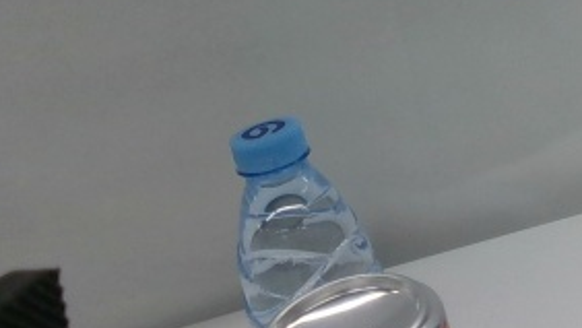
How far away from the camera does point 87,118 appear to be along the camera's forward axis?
58.8cm

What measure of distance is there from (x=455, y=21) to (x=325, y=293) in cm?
29.9

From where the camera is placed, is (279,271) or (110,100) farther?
(110,100)

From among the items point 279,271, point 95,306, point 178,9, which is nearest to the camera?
point 279,271

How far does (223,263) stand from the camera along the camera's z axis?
62.6 cm

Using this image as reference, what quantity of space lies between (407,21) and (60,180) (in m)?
0.233

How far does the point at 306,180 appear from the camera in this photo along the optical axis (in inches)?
15.96

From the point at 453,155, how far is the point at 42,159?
0.832 ft

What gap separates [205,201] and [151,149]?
4.7cm

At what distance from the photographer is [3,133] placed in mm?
589

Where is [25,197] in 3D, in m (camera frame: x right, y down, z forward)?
(-0.159, 0.019, 0.603)

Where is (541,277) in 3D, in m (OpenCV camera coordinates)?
(0.145, 0.067, 0.537)

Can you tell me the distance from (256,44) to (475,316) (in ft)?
0.681

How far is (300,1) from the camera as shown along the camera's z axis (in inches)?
22.28

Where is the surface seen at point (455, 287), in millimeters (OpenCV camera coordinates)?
(97, 74, 556)

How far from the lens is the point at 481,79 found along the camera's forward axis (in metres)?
0.589

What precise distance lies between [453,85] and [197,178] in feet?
0.563

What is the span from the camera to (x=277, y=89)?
0.585 meters

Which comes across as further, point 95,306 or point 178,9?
point 95,306

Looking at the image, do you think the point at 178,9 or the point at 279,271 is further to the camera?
the point at 178,9

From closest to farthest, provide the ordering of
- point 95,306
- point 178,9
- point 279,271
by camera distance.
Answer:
point 279,271, point 178,9, point 95,306

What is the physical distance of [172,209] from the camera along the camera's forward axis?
2.005 feet

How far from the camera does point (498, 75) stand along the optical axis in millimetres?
589
